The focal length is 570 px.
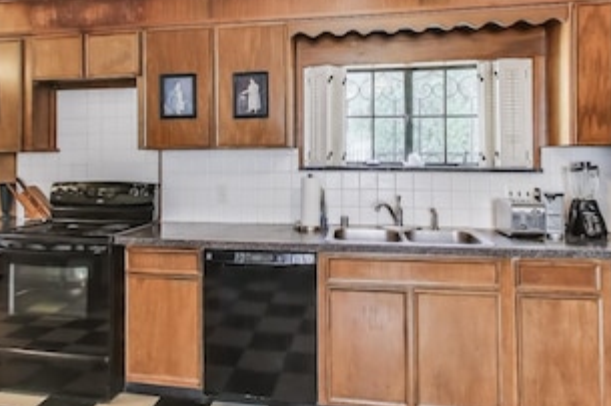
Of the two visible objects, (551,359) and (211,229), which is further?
(211,229)

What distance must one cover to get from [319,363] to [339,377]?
120 mm

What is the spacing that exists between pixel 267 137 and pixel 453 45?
123 cm

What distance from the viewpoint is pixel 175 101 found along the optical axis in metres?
3.50

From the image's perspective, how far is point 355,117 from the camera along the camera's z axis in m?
3.62

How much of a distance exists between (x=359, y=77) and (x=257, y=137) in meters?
0.74

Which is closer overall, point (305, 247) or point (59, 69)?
point (305, 247)

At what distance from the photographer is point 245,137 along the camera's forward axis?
348 centimetres

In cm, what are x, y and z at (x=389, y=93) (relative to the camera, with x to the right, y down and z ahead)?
(49, -68, 360)

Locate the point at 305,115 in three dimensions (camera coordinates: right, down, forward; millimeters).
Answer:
(-20, -556, 3622)

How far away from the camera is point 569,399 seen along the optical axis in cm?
291

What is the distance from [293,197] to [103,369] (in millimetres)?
1545

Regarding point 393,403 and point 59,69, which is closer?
point 393,403

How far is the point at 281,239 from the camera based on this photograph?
3.06 m

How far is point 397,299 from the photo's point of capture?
2948 millimetres

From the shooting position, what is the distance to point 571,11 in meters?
3.27

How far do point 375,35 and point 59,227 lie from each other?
7.41 ft

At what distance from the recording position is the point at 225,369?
3.06 meters

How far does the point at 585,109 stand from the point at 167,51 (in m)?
2.38

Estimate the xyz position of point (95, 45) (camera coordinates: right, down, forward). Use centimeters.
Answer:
(-136, -102, 350)

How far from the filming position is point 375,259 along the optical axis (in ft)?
9.67
